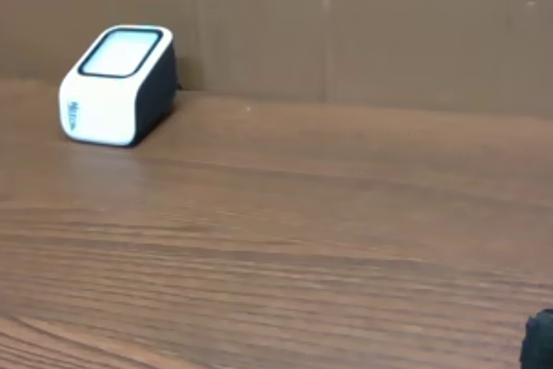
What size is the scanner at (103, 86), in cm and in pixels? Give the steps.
Real span ≈ 12.6 cm
Edges: (60, 86), (179, 86)
Span in the image = 179 − 60 = 119 px
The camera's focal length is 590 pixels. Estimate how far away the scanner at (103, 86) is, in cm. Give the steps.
Depth = focal length × real span ÷ span in the image = 590 × 12.6 ÷ 119 = 62.5 cm
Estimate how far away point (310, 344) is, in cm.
33.8
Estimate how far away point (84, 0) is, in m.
0.728
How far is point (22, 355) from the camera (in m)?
0.346
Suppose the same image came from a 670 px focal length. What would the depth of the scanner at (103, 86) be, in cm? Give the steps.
Depth = focal length × real span ÷ span in the image = 670 × 12.6 ÷ 119 = 70.9 cm
